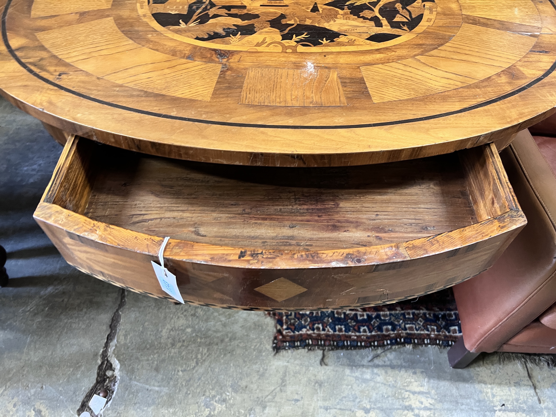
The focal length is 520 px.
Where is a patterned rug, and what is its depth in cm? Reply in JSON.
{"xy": [372, 325], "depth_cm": 119.9}
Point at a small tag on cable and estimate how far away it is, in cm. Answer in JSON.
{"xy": [166, 275], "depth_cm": 68.3}
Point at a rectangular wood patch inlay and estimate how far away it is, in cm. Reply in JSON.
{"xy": [293, 87], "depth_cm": 81.6}
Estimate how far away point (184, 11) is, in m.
1.00
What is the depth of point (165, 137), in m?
0.72
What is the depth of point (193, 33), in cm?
94.3
